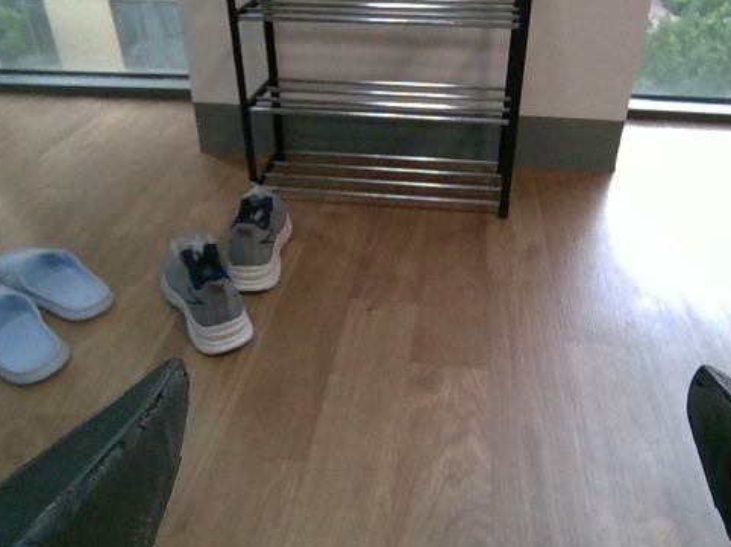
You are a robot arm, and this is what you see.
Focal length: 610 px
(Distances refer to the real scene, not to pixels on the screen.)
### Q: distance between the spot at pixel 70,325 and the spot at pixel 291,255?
34.7 cm.

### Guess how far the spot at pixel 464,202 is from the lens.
116.9 cm.

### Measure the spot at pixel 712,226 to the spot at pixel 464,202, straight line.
46.4 cm.

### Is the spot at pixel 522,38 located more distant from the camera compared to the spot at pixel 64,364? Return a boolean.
True

